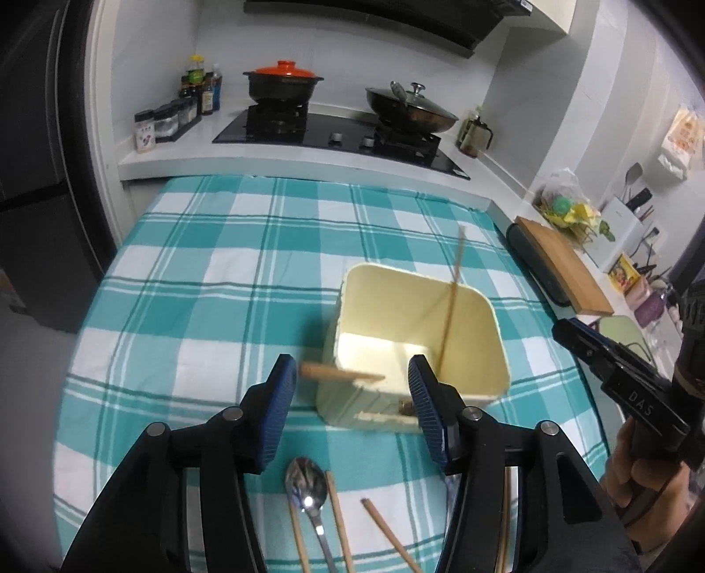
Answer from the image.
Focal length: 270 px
distance from camera to the point at 493,377, in centimetres? A rough figure will do. Answer in JSON. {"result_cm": 22}
Distance from the checked tablecloth located at 211,273 to the point at 399,169, in centimetres? A rough figure will do. Answer in JSON. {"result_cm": 51}
closer to camera: the checked tablecloth located at 211,273 or the point at 399,169? Answer in JSON. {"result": "checked tablecloth located at 211,273"}
